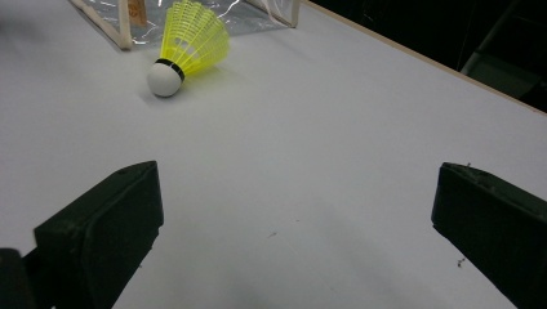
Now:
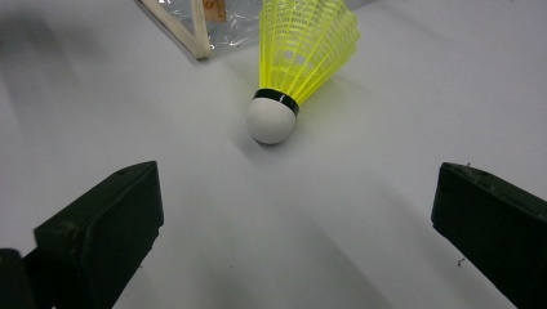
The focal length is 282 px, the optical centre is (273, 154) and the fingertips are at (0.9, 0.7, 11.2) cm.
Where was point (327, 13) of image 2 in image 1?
[203, 18]
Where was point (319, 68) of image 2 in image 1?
[198, 51]
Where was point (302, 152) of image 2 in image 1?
[186, 104]
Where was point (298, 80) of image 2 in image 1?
[183, 56]
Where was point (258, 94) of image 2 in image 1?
[157, 61]
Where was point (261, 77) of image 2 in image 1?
[160, 53]
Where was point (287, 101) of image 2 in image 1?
[175, 67]
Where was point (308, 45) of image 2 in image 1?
[191, 35]
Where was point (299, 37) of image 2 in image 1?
[185, 30]
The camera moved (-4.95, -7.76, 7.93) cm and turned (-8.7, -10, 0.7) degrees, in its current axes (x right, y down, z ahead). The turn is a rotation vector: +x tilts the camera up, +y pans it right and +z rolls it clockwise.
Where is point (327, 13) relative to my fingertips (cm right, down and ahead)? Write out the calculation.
Match in image 1: (203, 18)
Lens distortion: small
Corrected for the turn = (203, 18) rotated by (8.7, 10, -0.7) degrees = (248, -34)
Shift in x = 248 − 327 = -79 px
Pixels from centre = 248 − 273 = -25 px
Depth = (focal length × move right − pixels from centre × move ahead) ÷ shift = (282 × (-4.95) − (-25) × 7.93) ÷ (-79) = (-1395.9 − (-198.25)) ÷ (-79) = -1197.65 ÷ (-79) = 15.2 cm
Right of the camera = (x − centre x) × depth ÷ focal length = (327 − 273) × 15.2 ÷ 282 = 2.9 cm
Down from the camera = (y − centre y) × depth ÷ focal length = (13 − 154) × 15.2 ÷ 282 = -7.6 cm
From the fingertips = (right, down, depth) − fingertips = (2.9, -7.6, 15.2) − (0.9, 0.7, 11.2) = (2.0, -8.3, 4.0) cm
Would closing now pinch that exact spot? no
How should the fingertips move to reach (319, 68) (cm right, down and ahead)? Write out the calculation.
Match in image 1: (198, 51)
Lens distortion: small
Corrected for the turn = (198, 51) rotated by (8.7, 10, -0.7) degrees = (244, 4)
Shift in x = 244 − 319 = -75 px
Pixels from centre = 244 − 273 = -29 px
Depth = (focal length × move right − pixels from centre × move ahead) ÷ shift = (282 × (-4.95) − (-29) × 7.93) ÷ (-75) = (-1395.9 − (-229.97)) ÷ (-75) = -1165.93 ÷ (-75) = 15.5 cm
Right of the camera = (x − centre x) × depth ÷ focal length = (319 − 273) × 15.5 ÷ 282 = 2.5 cm
Down from the camera = (y − centre y) × depth ÷ focal length = (68 − 154) × 15.5 ÷ 282 = -4.7 cm
From the fingertips = (right, down, depth) − fingertips = (2.5, -4.7, 15.5) − (0.9, 0.7, 11.2) = (1.6, -5.4, 4.3) cm
Would closing now pinch that exact spot? no
